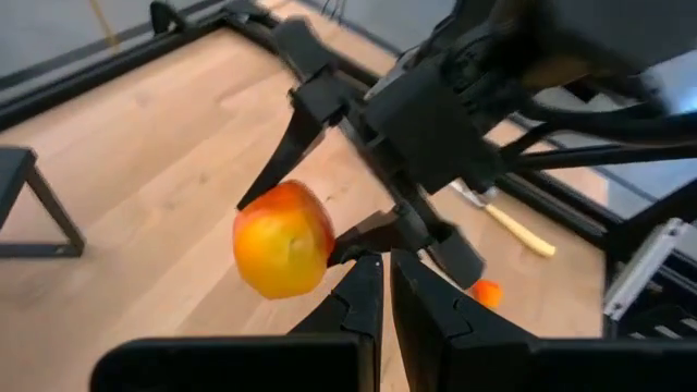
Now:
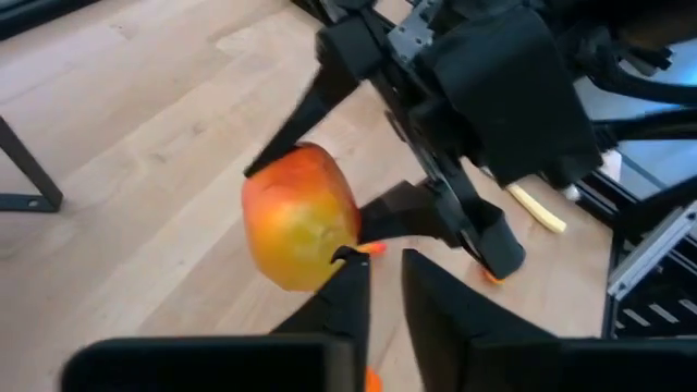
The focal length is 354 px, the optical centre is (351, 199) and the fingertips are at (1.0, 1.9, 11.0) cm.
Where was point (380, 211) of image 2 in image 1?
[350, 233]
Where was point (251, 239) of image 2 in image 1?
[234, 253]
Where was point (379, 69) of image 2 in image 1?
[343, 116]
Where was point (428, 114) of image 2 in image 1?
[375, 145]
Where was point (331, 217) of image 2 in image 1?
[299, 234]
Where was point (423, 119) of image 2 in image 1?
[372, 149]
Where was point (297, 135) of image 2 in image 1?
[281, 174]
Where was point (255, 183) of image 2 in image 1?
[243, 213]
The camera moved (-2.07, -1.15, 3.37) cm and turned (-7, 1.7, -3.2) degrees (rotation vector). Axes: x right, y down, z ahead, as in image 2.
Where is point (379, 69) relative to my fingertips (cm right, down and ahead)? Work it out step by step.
In image 1: (343, 116)
Lens distortion: small
Corrected for the turn = (343, 116) rotated by (7, -1.7, 3.2) degrees = (338, 68)
Parallax in x = 338 − 379 = -41 px
Pixels from centre = 338 − 351 = -13 px
Depth = (focal length × move right − pixels from centre × move ahead) ÷ parallax = (354 × (-2.07) − (-13) × 3.37) ÷ (-41) = (-732.78 − (-43.81)) ÷ (-41) = -688.97 ÷ (-41) = 16.8 cm
Right of the camera = (x − centre x) × depth ÷ focal length = (379 − 351) × 16.8 ÷ 354 = 1.3 cm
Down from the camera = (y − centre y) × depth ÷ focal length = (69 − 199) × 16.8 ÷ 354 = -6.2 cm
From the fingertips = (right, down, depth) − fingertips = (1.3, -6.2, 16.8) − (1.0, 1.9, 11.0) = (0.3, -8.1, 5.8) cm
Would closing now pinch that exact spot? no
